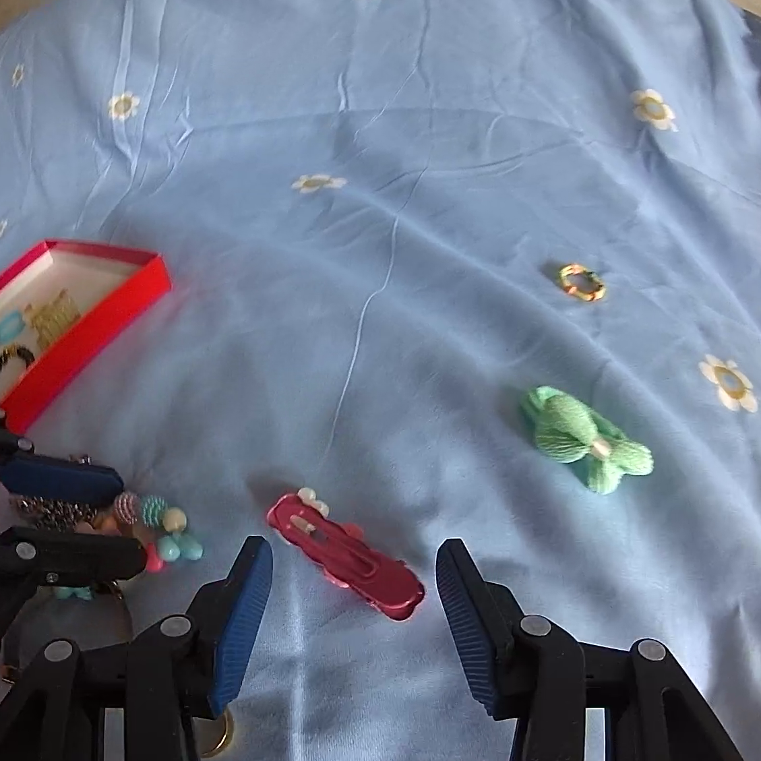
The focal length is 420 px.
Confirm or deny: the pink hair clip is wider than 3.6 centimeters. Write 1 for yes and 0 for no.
0
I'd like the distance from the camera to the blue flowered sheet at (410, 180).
28.1 centimeters, roughly.
